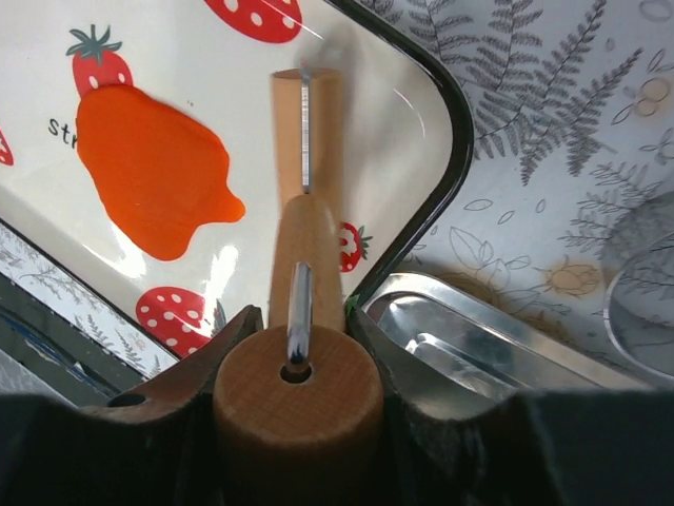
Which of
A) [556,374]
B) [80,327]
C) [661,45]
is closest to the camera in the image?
[661,45]

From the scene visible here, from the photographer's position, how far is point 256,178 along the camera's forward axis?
24.9 cm

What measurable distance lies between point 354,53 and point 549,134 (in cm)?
8.9

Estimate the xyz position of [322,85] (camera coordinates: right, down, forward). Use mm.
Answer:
(-6, -68, 187)

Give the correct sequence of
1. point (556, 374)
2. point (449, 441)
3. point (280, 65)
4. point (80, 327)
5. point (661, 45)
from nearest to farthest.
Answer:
point (449, 441), point (661, 45), point (280, 65), point (556, 374), point (80, 327)

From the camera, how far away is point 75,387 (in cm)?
44.4

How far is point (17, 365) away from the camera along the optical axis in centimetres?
47.4

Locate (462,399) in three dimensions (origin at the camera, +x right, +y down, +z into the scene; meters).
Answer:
(0.020, 0.023, 0.074)

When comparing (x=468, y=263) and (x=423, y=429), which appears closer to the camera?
(x=423, y=429)

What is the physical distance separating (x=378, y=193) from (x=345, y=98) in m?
0.048

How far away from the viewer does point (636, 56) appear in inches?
6.73

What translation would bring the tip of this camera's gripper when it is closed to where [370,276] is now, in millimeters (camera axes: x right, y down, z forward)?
(29, -7, 100)

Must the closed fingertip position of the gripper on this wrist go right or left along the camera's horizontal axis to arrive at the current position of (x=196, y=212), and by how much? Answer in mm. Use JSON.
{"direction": "left", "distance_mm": 75}

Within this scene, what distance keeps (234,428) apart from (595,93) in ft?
0.593

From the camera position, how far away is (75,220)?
32.1 cm

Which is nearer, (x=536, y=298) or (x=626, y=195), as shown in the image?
(x=626, y=195)

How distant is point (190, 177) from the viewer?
0.869ft

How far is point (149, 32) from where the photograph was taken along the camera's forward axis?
23.1cm

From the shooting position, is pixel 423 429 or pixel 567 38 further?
pixel 567 38

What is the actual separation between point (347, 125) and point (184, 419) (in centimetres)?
17.7

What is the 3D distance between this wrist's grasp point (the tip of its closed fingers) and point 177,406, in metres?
0.083

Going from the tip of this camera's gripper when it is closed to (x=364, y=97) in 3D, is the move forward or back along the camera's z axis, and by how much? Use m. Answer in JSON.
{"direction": "forward", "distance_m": 0.061}

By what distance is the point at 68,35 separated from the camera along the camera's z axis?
24.9 centimetres

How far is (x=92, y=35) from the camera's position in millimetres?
243

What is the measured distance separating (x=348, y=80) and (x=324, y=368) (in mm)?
158

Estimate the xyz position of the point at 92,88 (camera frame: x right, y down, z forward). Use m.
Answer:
(-0.146, -0.098, 0.260)
